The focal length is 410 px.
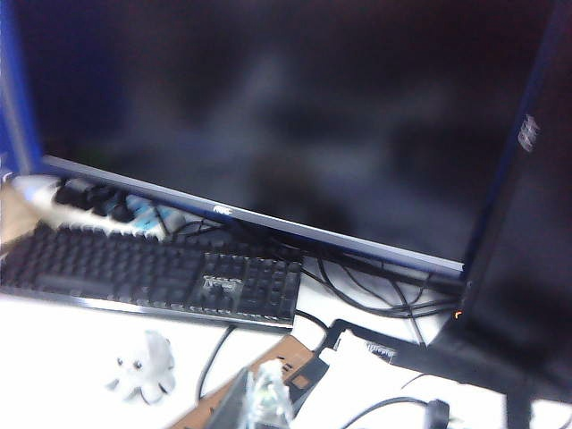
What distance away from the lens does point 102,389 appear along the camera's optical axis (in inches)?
18.29

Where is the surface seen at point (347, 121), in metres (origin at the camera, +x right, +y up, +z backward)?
(0.060, 0.099, -0.437)

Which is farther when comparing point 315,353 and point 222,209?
point 222,209

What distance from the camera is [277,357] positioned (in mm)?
479

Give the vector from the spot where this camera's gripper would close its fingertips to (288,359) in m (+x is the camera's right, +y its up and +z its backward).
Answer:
(0.005, -0.135, -0.381)

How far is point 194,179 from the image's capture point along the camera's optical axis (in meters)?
0.546

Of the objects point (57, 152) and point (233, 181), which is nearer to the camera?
point (233, 181)

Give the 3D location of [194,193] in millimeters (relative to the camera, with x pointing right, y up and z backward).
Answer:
(-133, 27, -558)

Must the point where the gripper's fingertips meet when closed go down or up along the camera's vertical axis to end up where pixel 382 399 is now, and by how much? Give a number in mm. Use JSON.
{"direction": "down", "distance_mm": 178}

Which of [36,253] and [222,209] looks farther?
[36,253]

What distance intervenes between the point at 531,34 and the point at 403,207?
20.3 centimetres

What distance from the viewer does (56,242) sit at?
61.5 centimetres

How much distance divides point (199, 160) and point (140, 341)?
0.229 m

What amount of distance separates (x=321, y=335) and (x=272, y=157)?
252mm

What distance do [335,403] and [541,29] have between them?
419 millimetres

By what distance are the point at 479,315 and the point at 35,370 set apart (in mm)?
542

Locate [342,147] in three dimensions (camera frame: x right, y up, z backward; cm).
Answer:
(5.8, 7.4, -45.4)

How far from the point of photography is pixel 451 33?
14.41 inches

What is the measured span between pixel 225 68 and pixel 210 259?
0.277m

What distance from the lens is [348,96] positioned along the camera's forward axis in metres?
0.424

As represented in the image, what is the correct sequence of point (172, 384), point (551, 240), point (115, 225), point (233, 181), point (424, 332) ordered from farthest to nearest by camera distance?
point (115, 225), point (424, 332), point (233, 181), point (172, 384), point (551, 240)

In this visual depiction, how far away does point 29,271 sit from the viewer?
1.874ft

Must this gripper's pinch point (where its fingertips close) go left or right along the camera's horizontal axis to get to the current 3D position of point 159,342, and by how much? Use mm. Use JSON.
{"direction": "left", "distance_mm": 139}

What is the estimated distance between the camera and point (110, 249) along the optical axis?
0.608 metres

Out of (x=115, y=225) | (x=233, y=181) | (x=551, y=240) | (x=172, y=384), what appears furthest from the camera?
(x=115, y=225)

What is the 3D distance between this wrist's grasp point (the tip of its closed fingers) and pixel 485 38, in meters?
0.372

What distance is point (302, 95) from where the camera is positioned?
1.442ft
